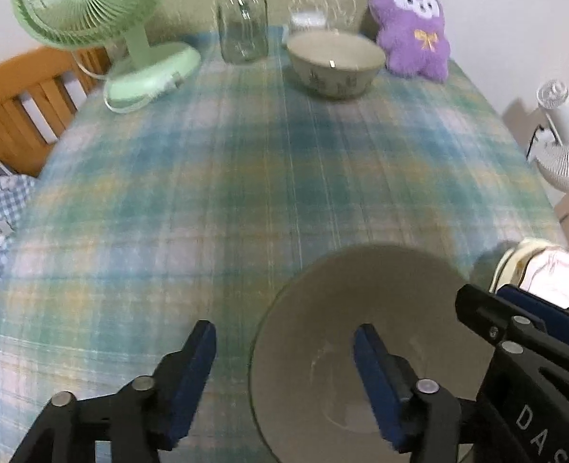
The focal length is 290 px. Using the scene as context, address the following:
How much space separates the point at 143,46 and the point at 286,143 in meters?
0.304

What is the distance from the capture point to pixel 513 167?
31.1 cm

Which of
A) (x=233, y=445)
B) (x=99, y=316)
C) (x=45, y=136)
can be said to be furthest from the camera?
(x=45, y=136)

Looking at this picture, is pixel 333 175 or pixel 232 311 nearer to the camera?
pixel 232 311

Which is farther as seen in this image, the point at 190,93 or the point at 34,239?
the point at 190,93

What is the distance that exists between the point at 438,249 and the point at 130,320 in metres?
0.275

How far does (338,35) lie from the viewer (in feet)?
1.101

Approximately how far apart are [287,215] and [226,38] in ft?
1.021

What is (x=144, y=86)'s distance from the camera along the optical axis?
0.363 m

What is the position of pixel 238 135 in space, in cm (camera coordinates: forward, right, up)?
(31.3, -5.1, 10.7)

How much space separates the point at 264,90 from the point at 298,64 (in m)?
0.076

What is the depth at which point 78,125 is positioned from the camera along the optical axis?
0.342 metres

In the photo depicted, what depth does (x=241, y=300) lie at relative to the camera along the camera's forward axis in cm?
21.9

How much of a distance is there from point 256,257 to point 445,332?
155 mm

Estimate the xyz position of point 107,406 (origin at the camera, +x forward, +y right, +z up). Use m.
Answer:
(0.064, -0.053, -0.051)

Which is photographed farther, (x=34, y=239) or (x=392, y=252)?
(x=34, y=239)

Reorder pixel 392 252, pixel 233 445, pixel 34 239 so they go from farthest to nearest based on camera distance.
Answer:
pixel 34 239 → pixel 233 445 → pixel 392 252

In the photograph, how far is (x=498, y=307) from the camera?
0.091m

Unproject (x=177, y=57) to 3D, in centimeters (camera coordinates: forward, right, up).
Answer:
(39.2, -17.2, 28.3)

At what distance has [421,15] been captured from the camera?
0.336 metres

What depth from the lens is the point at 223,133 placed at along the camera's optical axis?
12.44 inches

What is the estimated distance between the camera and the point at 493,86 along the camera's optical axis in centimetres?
53.8

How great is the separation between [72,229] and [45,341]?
120 mm
